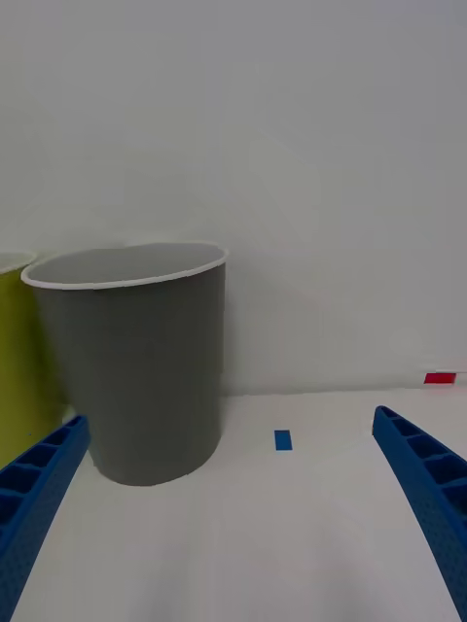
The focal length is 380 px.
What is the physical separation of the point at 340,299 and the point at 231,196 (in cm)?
20.0

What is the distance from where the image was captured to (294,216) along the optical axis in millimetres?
480

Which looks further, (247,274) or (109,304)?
(247,274)

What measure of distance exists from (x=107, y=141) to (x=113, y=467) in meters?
0.373

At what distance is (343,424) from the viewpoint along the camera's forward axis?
491mm

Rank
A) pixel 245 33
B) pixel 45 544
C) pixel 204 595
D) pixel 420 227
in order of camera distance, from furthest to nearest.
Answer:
pixel 420 227 → pixel 245 33 → pixel 45 544 → pixel 204 595

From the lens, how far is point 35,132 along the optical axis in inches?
17.70

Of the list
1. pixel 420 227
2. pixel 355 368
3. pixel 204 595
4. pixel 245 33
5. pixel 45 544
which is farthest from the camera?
pixel 355 368

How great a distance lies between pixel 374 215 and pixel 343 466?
304 millimetres

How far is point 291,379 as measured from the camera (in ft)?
1.860

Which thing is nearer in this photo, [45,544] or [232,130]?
[45,544]

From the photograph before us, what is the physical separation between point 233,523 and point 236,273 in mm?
293

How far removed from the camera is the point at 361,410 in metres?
0.517

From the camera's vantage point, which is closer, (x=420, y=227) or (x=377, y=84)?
(x=377, y=84)

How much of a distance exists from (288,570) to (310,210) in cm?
38.3

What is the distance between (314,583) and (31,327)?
376 millimetres

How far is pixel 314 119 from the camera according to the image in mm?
440

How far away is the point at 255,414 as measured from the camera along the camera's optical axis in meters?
0.521

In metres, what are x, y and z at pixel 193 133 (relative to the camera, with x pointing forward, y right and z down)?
(0.448, -0.043, -0.212)

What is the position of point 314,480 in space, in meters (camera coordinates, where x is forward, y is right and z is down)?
(0.402, 0.090, 0.176)

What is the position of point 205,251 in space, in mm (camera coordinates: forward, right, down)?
(460, -28, -75)

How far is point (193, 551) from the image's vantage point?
330 millimetres

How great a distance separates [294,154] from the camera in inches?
17.87
